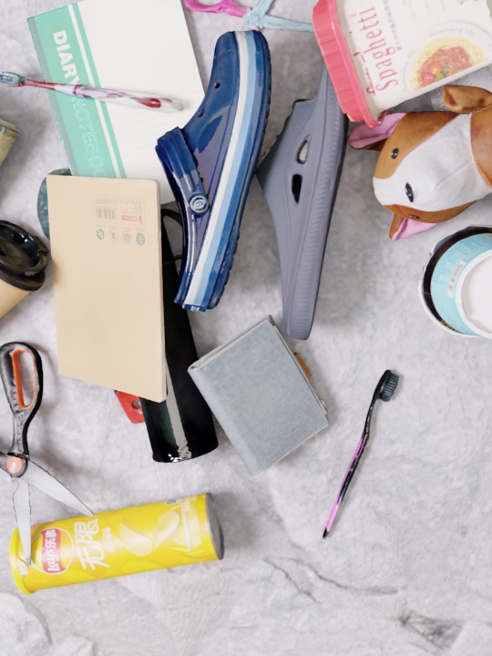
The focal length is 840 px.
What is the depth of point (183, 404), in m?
0.792
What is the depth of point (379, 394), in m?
0.836
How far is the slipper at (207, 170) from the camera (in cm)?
76.3
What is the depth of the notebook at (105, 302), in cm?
80.6
